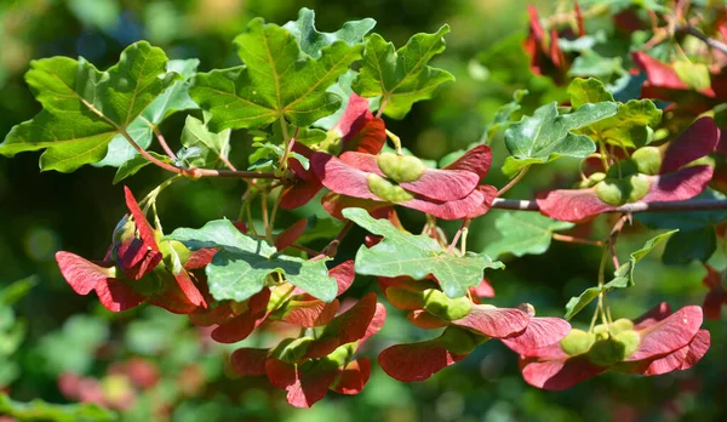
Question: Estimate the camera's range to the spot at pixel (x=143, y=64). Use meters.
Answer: Seen from the camera, the spot at pixel (x=143, y=64) lies at a depth of 0.32m.

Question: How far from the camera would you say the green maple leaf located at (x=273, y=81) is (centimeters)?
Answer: In this image, the depth of the green maple leaf located at (x=273, y=81) is roughly 32cm.

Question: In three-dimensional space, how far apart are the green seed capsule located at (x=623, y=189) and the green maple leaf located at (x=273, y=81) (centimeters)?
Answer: The distance separating the green seed capsule located at (x=623, y=189) and the green maple leaf located at (x=273, y=81) is roughly 10cm.

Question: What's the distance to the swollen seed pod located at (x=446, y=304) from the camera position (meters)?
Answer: In camera coordinates, the swollen seed pod located at (x=446, y=304) has a depth of 0.33m.

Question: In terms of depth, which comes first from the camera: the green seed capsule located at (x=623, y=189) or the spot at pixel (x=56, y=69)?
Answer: Comparing how far the green seed capsule located at (x=623, y=189) and the spot at pixel (x=56, y=69) are from the camera, the nearer is the spot at pixel (x=56, y=69).

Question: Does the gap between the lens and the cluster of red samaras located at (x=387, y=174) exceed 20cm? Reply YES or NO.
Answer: YES

